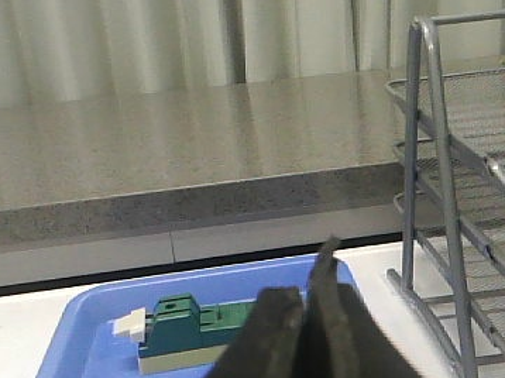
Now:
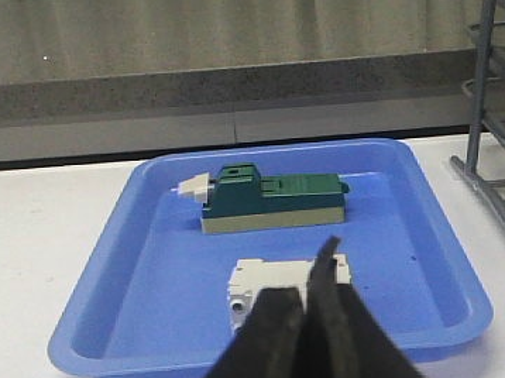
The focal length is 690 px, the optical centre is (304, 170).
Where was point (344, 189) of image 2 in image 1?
hidden
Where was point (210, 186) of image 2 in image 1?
[147, 322]
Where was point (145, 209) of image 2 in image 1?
[80, 348]
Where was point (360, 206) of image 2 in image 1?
hidden
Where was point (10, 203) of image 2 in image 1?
out of view
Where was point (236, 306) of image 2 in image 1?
out of view
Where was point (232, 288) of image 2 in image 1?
out of view
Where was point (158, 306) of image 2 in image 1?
out of view
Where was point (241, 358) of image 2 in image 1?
on the gripper
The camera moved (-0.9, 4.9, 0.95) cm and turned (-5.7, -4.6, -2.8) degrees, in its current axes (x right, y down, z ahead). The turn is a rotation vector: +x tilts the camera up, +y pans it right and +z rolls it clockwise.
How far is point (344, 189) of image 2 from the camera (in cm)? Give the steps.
Match in image 1: hidden, so can't triangulate
Depth ~ 59.8 cm
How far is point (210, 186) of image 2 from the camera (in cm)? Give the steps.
Match in image 1: (147, 322)
Lens distortion: small
Corrected for the turn = (147, 322) rotated by (5.7, 4.6, 2.8) degrees = (201, 243)
Disparity in y = 243 - 186 = 57 px
Pixels from centre = 243 - 170 = 73 px
Depth = (focal length * move down - pixels from centre * move ahead) / disparity = (690 * 4.9 - 73 * 0.95) / 57 = (3381 - 69.35) / 57 = 3311.65 / 57 = 58.1 cm
